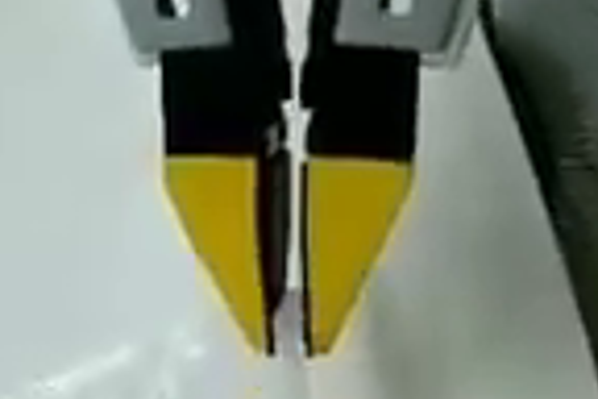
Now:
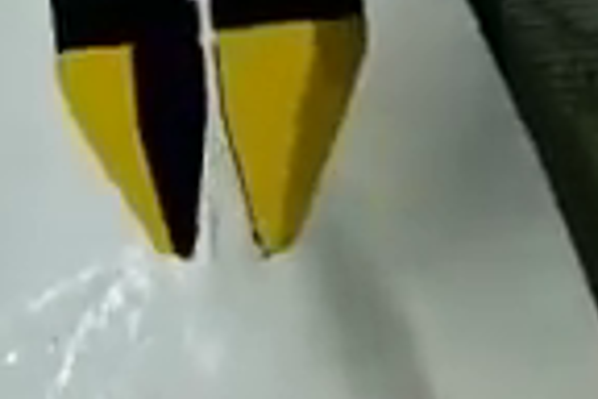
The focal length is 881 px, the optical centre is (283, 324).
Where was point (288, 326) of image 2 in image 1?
out of view
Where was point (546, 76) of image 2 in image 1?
[589, 229]
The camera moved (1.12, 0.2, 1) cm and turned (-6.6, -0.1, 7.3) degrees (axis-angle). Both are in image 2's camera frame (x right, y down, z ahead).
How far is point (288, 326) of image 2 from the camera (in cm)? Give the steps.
In image 1: out of view, so can't triangulate
Depth by eye: about 22.1 cm
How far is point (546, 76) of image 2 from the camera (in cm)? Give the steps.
In image 1: (589, 229)
Lens distortion: too large to triangulate
Depth by eye: about 23.8 cm
